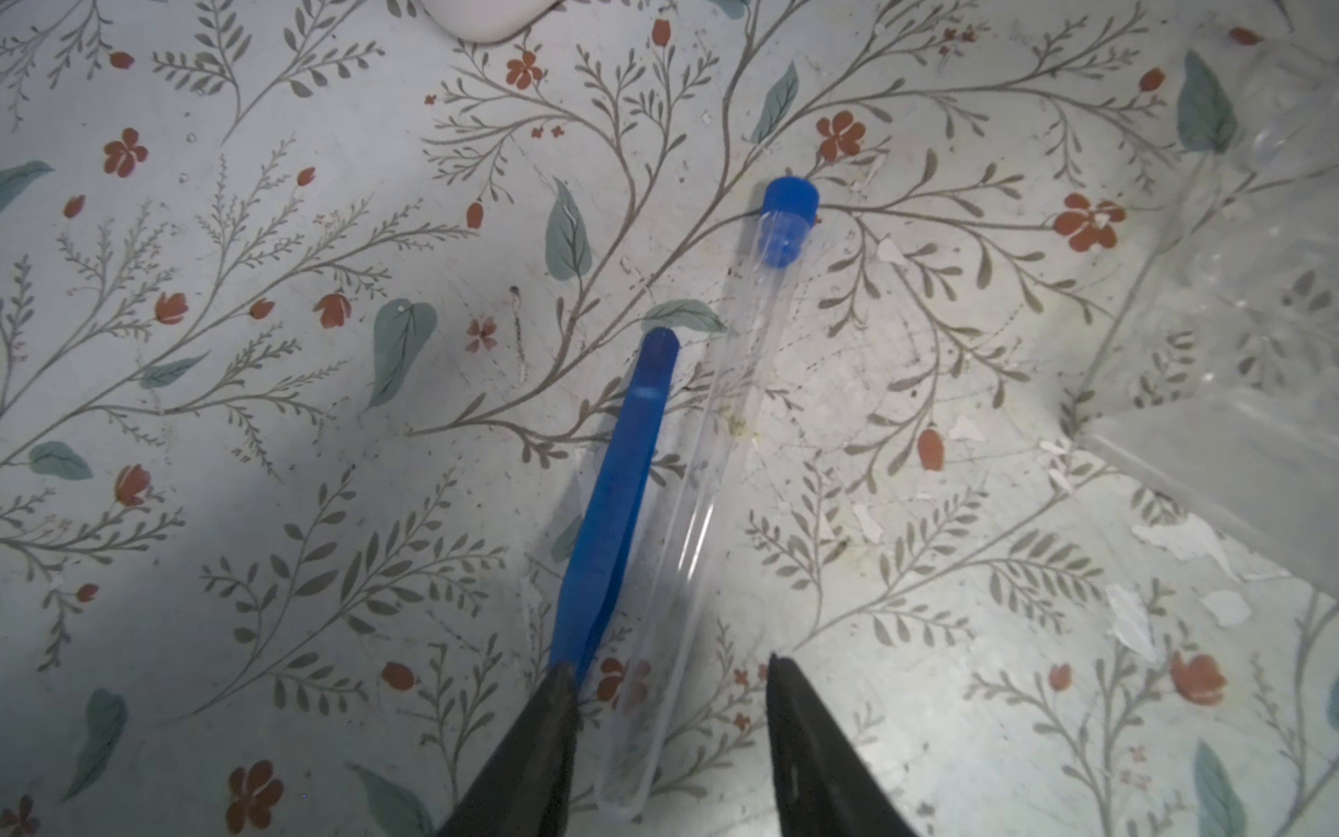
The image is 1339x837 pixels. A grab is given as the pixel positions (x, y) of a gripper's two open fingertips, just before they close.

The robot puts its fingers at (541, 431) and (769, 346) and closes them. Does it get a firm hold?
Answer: No

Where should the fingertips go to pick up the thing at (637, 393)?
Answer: [[566, 460], [683, 494]]

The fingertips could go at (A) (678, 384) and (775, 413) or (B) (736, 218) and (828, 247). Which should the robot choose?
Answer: B

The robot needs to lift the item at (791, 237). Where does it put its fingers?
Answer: [[711, 224], [840, 273]]

